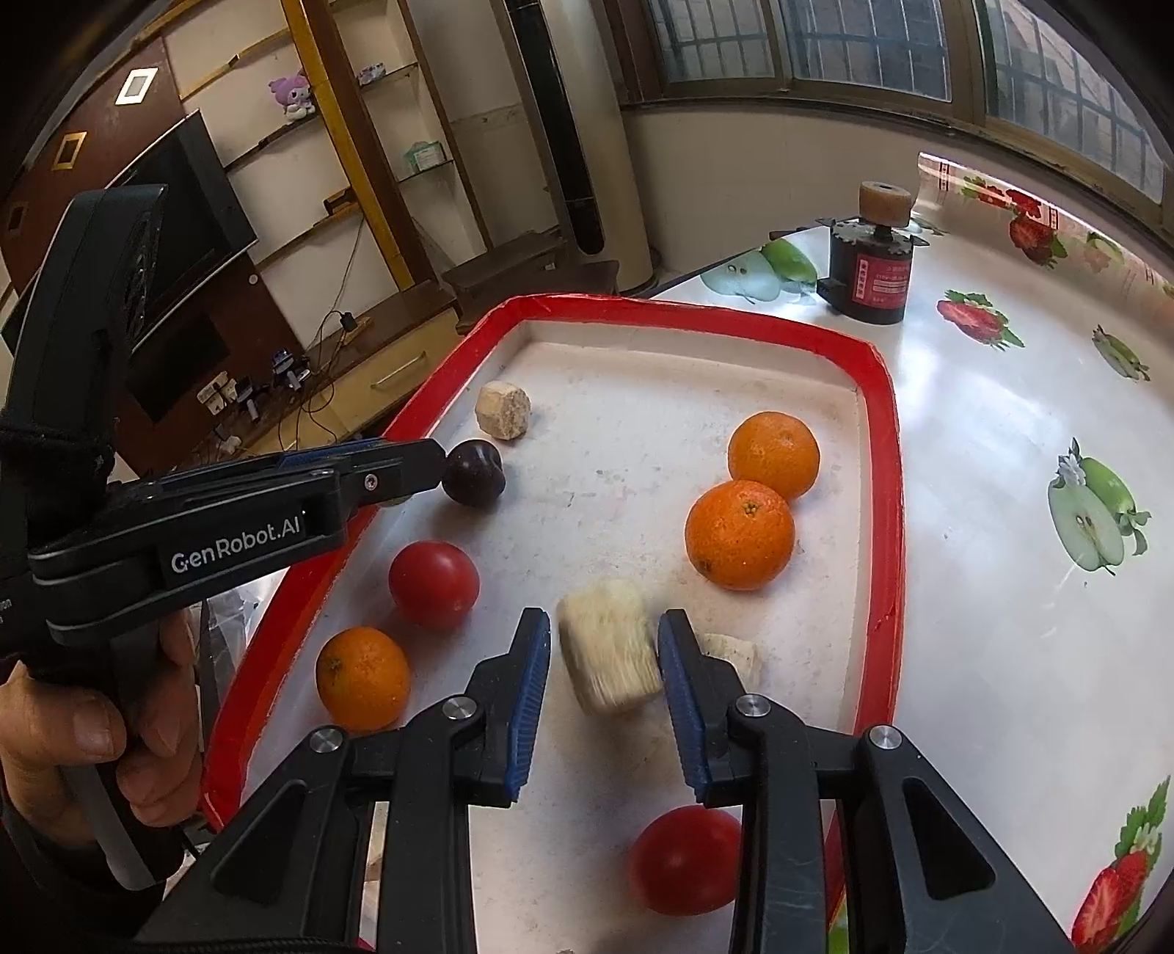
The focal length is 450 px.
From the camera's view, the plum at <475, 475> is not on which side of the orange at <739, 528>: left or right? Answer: right
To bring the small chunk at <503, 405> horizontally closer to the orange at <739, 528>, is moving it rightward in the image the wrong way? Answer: no
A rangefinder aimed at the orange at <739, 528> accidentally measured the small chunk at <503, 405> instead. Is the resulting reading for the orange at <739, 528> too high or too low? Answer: too high
